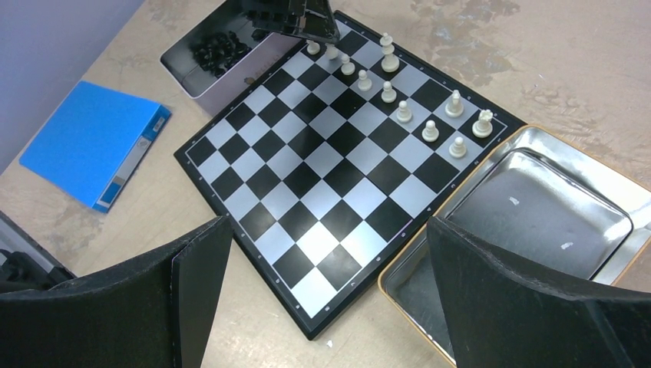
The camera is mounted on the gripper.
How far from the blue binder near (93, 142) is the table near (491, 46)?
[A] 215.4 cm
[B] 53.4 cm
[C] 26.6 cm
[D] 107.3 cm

[B]

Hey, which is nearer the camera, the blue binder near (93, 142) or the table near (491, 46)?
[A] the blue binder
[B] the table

[B]

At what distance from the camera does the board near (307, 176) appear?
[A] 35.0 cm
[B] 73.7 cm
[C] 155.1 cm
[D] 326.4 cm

[A]

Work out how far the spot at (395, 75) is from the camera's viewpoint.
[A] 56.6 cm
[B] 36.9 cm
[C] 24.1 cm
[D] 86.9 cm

[B]

